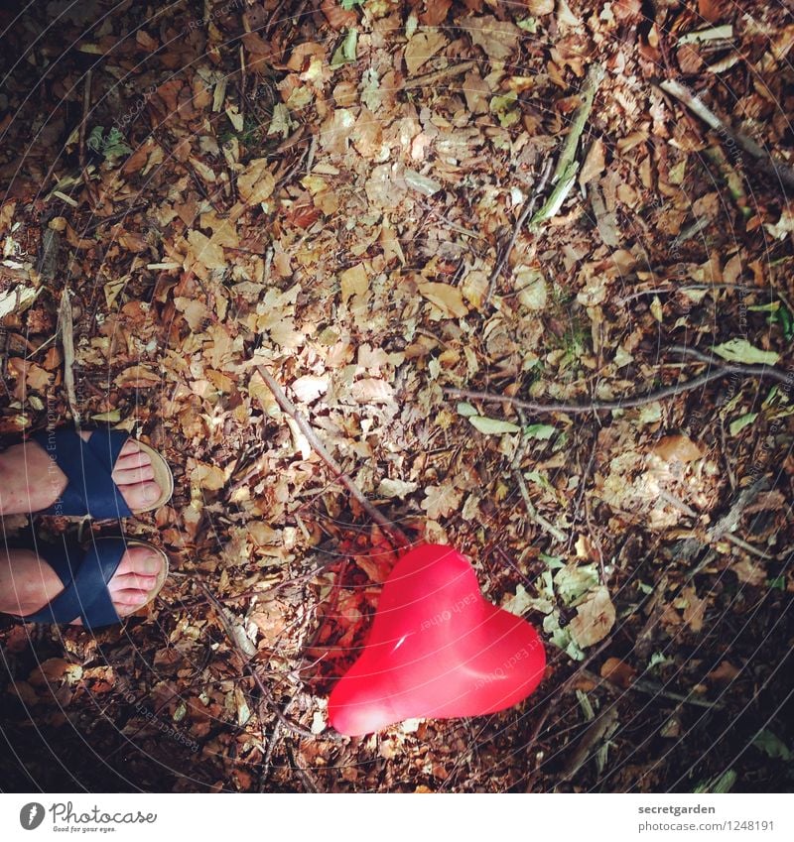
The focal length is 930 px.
A straight line from the green leaf near column 745, row 353 to the blue sandal near column 88, row 581 would be 0.807 meters long.
Edge to edge, the blue sandal near column 88, row 581 spans 0.112 meters.
The physical width of the dry brown leaf near column 492, row 36 comes out to 0.041 meters.
The distance from the camera to the dry brown leaf near column 492, row 36 is 1.082 meters.
Side to side, the width of the broken stick near column 331, row 462 is about 0.010 meters.
Comparing the real dimensions of the broken stick near column 331, row 462 and the green leaf near column 745, row 353, the bigger is the broken stick.
